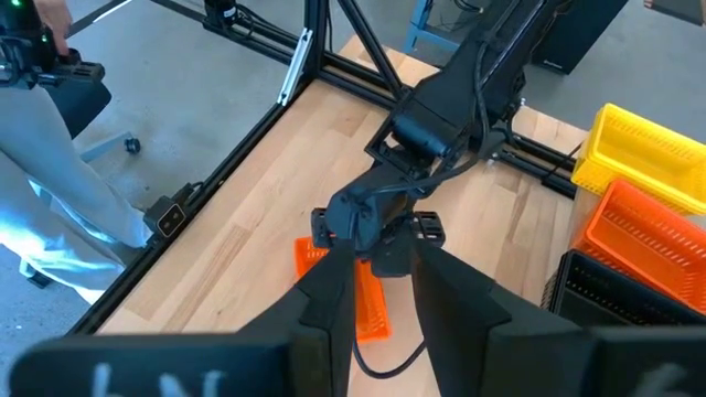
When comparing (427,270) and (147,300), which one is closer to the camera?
(427,270)

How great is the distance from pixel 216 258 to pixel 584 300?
1.619 ft

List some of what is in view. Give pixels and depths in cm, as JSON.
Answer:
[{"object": "person", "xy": [55, 176], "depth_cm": 94.1}, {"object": "basket", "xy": [370, 308], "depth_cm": 48.8}]

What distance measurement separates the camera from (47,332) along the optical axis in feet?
3.75

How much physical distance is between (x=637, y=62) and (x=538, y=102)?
3.430 ft

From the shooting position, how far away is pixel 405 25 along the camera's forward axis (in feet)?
7.49

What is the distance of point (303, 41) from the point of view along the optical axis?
700 mm

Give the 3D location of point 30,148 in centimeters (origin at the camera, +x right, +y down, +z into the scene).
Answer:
(-76.6, -11.6, 84.0)

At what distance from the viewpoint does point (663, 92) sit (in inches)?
90.40

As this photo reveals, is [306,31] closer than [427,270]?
No

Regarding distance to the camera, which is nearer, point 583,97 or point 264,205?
point 264,205

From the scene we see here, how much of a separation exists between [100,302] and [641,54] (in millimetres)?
3361

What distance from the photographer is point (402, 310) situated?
1.764ft

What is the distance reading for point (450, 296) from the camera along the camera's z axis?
7.5 centimetres

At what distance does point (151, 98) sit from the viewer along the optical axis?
174.0 cm

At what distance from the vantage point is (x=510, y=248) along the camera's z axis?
622 mm

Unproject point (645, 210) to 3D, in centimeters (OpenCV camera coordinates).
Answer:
(36.7, 1.6, 43.8)

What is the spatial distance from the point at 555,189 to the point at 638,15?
10.427 feet
